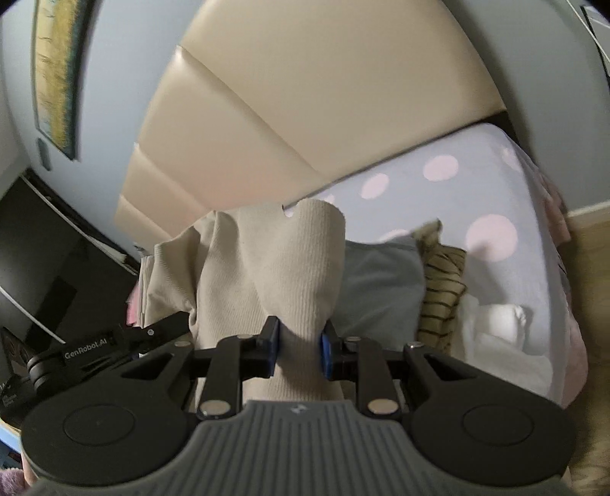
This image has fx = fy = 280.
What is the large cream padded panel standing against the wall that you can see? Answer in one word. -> Headboard
Which sits in front relative to the camera, the point at [251, 50] or the point at [90, 210]? Answer in a sentence. -> Between the point at [251, 50] and the point at [90, 210], the lens is nearest to the point at [251, 50].
closer to camera: the point at [317, 355] or the polka-dot bedsheet @ [475, 190]? Answer in a sentence. -> Checking the point at [317, 355] against the polka-dot bedsheet @ [475, 190], the one with less depth is the point at [317, 355].
Can you measure the polka-dot bedsheet @ [475, 190] to the point at [305, 76] in cm? Answer in a sentence. -> Going straight from the polka-dot bedsheet @ [475, 190] to the point at [305, 76] covers 40.8cm.
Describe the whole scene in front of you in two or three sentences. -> A black gripper is holding up a beige ribbed piece of fabric in a bedroom. Behind it is a bed with a cream padded headboard and a pale sheet with pink dots, with grey, striped and white cloths lying on it. A picture hangs on the grey wall, and part of a wood-look floor shows at the right.
Distance of the point at [66, 189] from the lens in cm? Tell me briefly. -> The point at [66, 189] appears at a camera distance of 172.1cm.
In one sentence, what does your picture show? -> It shows a black gripper grasping a beige piece of fabric beside a bed with other cloths on it.
